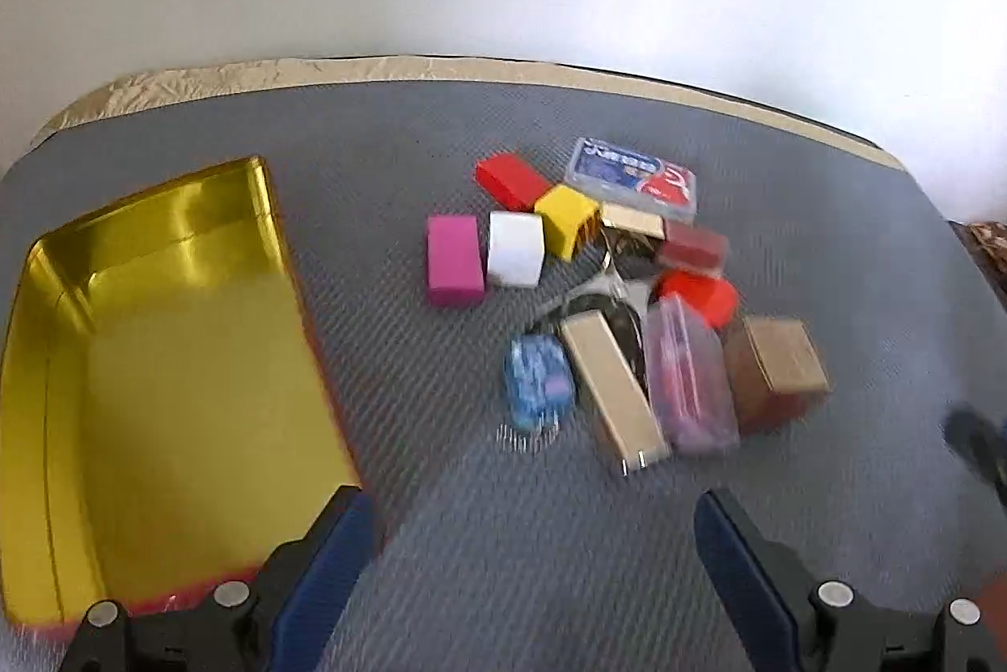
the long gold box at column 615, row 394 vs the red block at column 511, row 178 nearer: long gold box
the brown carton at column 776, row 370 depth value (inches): 9
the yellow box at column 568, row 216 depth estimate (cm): 29
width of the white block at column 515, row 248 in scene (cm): 3
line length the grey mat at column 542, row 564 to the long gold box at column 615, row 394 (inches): 3
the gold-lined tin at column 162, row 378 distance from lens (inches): 9
